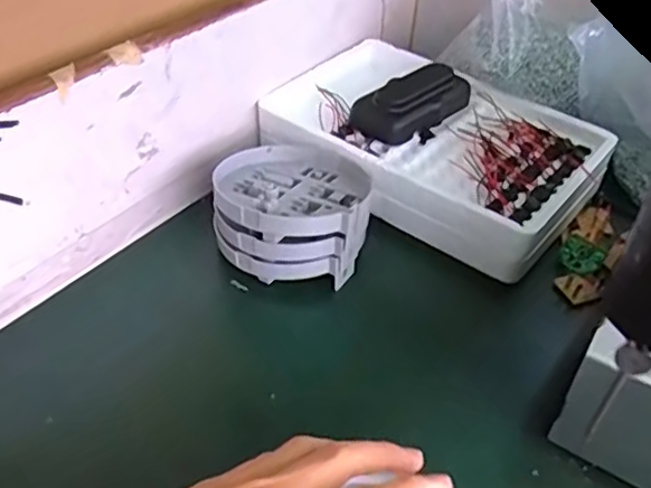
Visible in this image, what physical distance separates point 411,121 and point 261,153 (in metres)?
0.116

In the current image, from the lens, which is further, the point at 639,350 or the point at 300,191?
the point at 300,191

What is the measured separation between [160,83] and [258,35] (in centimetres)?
10.1

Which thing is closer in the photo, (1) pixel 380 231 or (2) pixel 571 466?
(2) pixel 571 466

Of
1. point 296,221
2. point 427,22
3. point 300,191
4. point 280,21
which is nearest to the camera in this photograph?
point 296,221

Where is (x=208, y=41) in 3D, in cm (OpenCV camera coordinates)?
(-8.0, -13.7, 44.8)

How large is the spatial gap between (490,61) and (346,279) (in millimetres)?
231

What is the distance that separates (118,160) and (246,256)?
0.338 ft

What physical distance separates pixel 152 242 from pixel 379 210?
166mm

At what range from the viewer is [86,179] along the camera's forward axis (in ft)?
1.343

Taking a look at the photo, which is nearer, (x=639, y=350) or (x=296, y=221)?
(x=639, y=350)

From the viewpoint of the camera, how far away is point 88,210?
0.421 m

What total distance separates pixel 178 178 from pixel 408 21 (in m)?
0.316

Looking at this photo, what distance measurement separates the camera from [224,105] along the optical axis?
0.488m

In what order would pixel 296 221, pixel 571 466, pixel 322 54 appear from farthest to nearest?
pixel 322 54 → pixel 296 221 → pixel 571 466

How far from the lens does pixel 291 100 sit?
548mm

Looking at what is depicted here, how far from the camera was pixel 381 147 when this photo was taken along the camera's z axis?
0.497 metres

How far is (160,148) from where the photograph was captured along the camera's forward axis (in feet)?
1.482

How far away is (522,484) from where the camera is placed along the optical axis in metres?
0.343

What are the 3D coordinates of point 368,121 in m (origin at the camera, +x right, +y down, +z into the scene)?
(0.033, -0.094, 0.504)

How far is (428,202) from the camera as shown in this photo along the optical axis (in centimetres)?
44.5

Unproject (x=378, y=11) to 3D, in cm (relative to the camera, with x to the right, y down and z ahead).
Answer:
(4.9, -21.5, 61.1)

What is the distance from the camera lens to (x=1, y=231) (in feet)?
1.223
